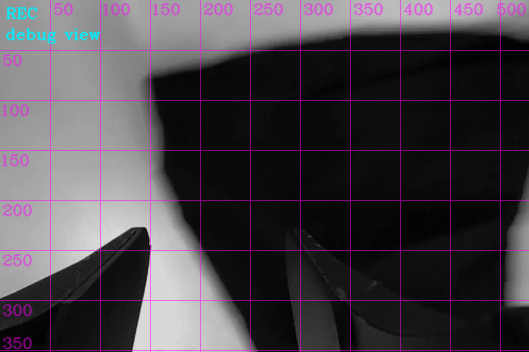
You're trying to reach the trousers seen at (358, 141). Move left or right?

right

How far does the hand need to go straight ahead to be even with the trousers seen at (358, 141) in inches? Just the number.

3.0

